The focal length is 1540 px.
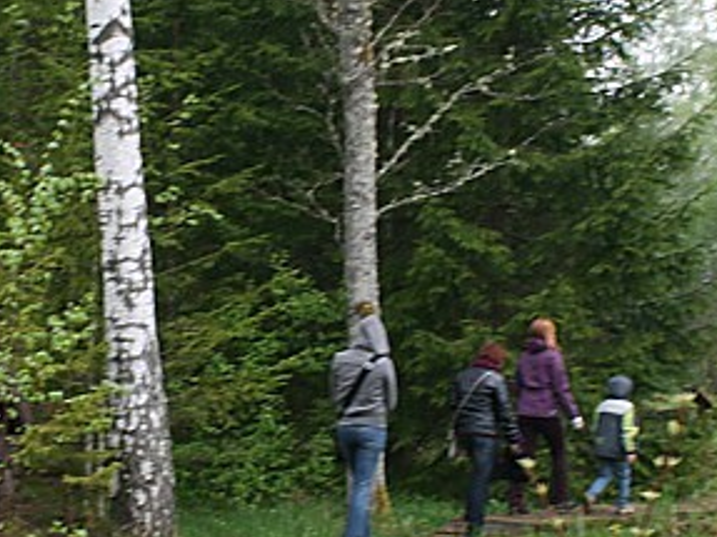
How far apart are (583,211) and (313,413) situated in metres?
3.23

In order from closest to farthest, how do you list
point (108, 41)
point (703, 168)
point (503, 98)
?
point (108, 41)
point (503, 98)
point (703, 168)

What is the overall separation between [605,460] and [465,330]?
6.30 ft

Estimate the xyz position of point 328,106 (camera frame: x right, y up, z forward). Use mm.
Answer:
(-283, 1595, 15341)

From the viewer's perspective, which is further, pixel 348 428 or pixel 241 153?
pixel 241 153

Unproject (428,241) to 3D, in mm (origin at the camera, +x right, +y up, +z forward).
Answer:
(659, 257, 14480)

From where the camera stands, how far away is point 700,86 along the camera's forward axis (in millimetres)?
45978

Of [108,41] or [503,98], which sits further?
[503,98]

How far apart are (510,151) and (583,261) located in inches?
58.7

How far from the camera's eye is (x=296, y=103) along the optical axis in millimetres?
15322

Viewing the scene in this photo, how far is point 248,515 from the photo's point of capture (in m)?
13.6

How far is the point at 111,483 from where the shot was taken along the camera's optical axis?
1085 centimetres

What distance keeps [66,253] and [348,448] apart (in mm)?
2497

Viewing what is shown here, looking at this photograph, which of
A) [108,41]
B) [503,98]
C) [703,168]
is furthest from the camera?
[703,168]

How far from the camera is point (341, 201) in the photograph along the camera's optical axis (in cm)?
1581

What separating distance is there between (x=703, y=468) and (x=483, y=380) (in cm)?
312

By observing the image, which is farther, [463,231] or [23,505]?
[463,231]

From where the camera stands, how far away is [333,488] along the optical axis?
1503cm

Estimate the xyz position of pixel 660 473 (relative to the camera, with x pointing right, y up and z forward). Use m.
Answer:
(2.76, -1.87, 13.84)

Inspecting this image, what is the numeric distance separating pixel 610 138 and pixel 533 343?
2510 mm

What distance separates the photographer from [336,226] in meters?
14.8

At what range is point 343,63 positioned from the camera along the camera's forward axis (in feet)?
43.5

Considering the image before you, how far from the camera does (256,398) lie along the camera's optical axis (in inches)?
496
